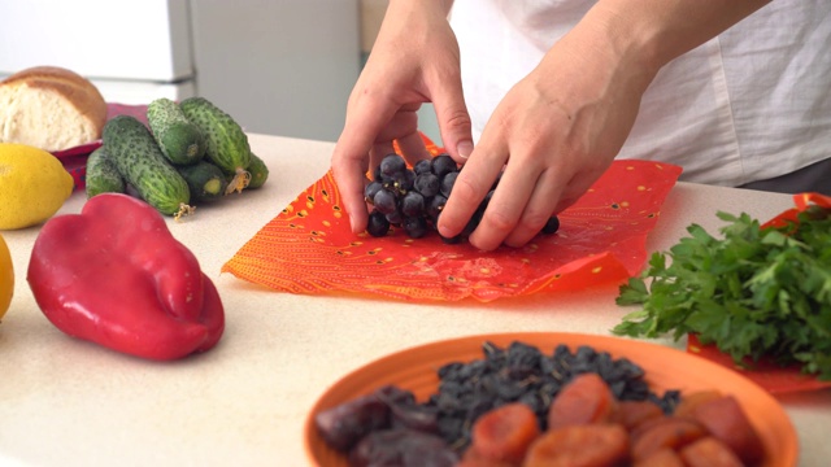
How far is it from the red bell pepper at [125, 282] over to the green cucumber at [146, 166]? Tell me briefly.

Roughly 28.5 cm in a straight line.

What would the orange beeswax wrap at [460, 266] measure tip to tip? Answer in a sentence.

It measures roughly 29.8 cm.

Estimate the physical length of the red bell pepper from the picture. Answer in a sentence.

It measures roughly 12.3 cm.

What's the actual width across the dried prune at [352, 420]? Tell me briefly.

About 2.0 cm.

Judging from the image, how far is the dried prune at [352, 420] from the orange beeswax wrap at [460, 266]? Answer in a sentence.

It comes to 30.3 cm.

the green cucumber at [146, 166], width
Answer in a sentence.

I'd put it at 3.5 cm.

